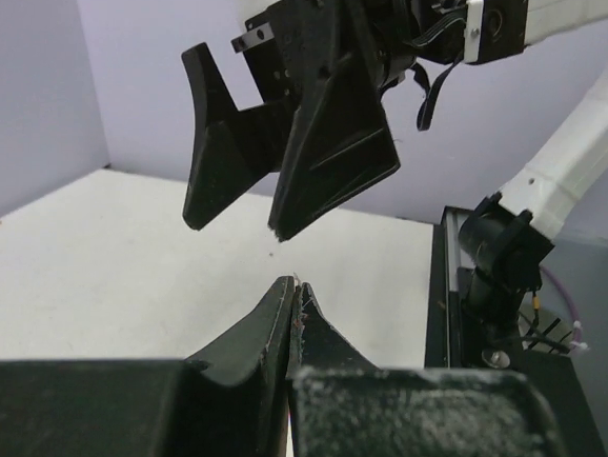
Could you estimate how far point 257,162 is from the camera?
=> about 27.2 centimeters
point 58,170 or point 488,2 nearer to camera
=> point 488,2
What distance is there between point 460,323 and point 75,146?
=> about 78.3 centimeters
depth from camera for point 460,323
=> about 50.0 centimeters
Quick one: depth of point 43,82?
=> about 73.9 centimeters
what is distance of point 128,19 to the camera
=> about 78.0 centimeters
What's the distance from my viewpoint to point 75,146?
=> about 83.3 centimeters
